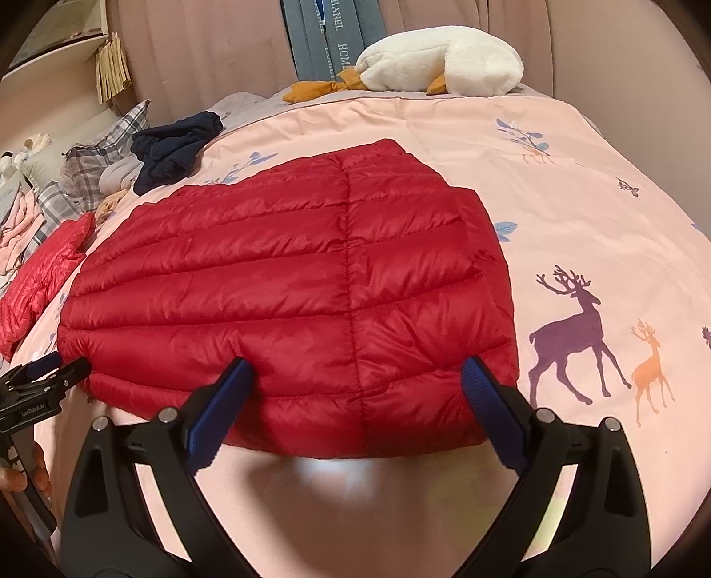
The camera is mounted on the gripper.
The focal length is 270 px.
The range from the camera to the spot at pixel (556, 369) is 12.9 centimetres.
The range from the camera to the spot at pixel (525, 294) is 17.4 centimetres.
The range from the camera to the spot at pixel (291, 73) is 102.5 centimetres.
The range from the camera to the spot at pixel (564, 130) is 42.5 centimetres.
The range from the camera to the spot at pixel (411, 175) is 18.2 centimetres.
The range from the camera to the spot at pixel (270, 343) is 11.3 centimetres.
